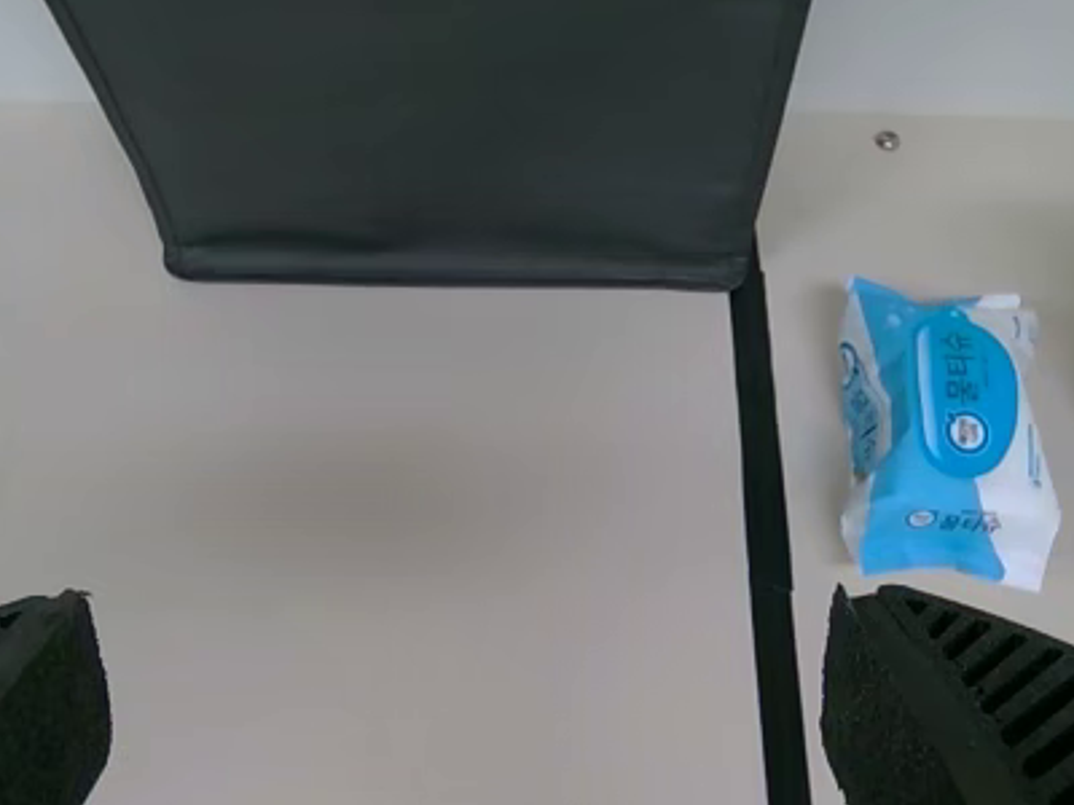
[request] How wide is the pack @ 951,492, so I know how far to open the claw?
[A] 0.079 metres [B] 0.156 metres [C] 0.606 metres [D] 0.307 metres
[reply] [A]
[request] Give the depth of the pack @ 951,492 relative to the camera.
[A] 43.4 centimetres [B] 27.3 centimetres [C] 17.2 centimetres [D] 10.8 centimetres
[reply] [A]
